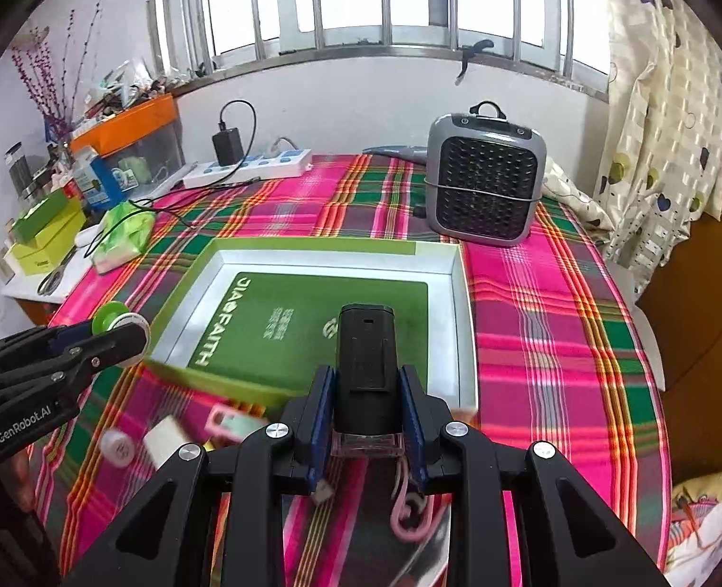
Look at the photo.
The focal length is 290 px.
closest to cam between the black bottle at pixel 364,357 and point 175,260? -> The black bottle at pixel 364,357
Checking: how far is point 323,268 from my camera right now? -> 271 millimetres
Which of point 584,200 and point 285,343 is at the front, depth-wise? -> Point 285,343
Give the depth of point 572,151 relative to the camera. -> 504 millimetres
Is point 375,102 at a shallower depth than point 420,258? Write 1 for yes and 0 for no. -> 0
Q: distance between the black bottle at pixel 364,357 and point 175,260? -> 303 millimetres
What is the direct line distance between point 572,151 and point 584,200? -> 261 millimetres
